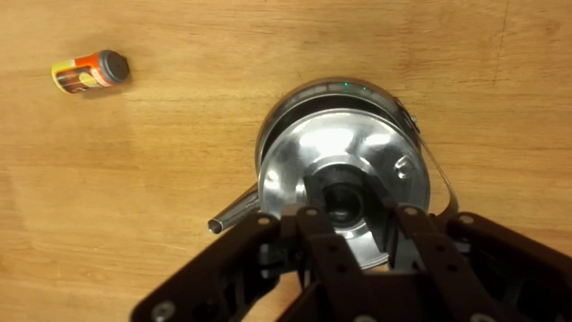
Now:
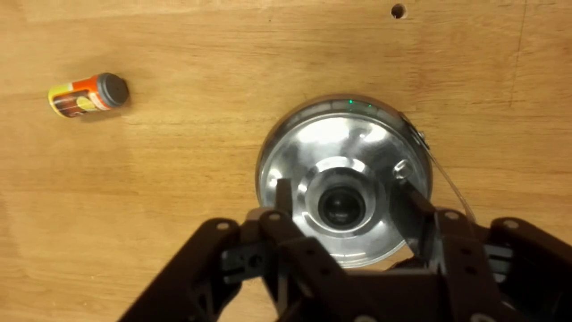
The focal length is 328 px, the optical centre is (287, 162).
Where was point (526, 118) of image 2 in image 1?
[508, 96]
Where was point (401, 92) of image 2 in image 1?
[390, 71]
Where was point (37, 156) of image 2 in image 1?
[40, 131]
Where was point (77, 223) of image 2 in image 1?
[80, 197]
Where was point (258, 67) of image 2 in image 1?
[254, 46]
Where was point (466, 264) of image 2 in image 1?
on the gripper
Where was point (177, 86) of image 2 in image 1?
[175, 64]
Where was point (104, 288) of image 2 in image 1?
[107, 259]
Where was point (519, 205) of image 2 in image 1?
[500, 180]
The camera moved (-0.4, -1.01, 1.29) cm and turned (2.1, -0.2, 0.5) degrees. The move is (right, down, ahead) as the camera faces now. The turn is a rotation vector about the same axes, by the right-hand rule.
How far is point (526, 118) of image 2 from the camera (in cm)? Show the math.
Match in image 1: (508, 96)
Lens distortion: small
With the camera's turn undone = (508, 96) rotated by (-2.1, 0.2, -0.5) degrees = (508, 106)
Disparity in x = 508 - 526 = -18 px
Pixels from centre = 508 - 287 = 221 px
Depth = (focal length * move right - pixels from centre * move ahead) / disparity = (328 * (-0.4) - 221 * 1.29) / (-18) = (-131.2 - 285.09) / (-18) = -416.29 / (-18) = 23.1 cm
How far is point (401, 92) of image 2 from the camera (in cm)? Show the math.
Match in image 1: (390, 71)
Lens distortion: small
With the camera's turn undone = (390, 71) rotated by (-2.1, 0.2, -0.5) degrees = (390, 83)
Disparity in x = 390 - 401 = -11 px
Pixels from centre = 390 - 287 = 103 px
Depth = (focal length * move right - pixels from centre * move ahead) / disparity = (328 * (-0.4) - 103 * 1.29) / (-11) = (-131.2 - 132.87) / (-11) = -264.07 / (-11) = 24.0 cm
